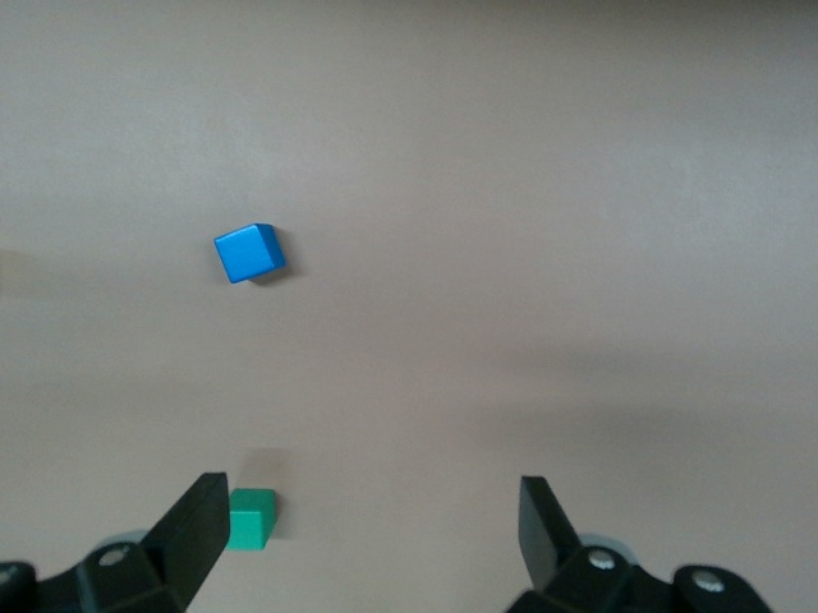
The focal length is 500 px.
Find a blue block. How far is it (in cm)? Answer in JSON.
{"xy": [251, 252], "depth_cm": 50.6}
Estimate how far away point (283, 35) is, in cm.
52.0
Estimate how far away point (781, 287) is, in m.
0.562
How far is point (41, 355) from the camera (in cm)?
57.4
